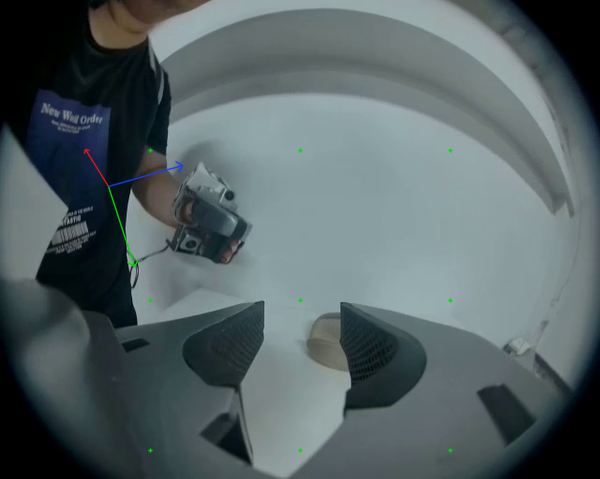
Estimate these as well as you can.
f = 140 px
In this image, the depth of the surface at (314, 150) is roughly 31 cm.
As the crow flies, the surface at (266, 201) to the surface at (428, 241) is 45 cm.
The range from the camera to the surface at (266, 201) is 34 cm.
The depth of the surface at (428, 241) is 31 cm.
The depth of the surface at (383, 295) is 34 cm.
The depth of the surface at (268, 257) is 35 cm.
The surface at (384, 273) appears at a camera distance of 33 cm.
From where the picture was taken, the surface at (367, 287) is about 34 cm away.
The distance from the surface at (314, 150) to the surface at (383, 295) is 42 cm.
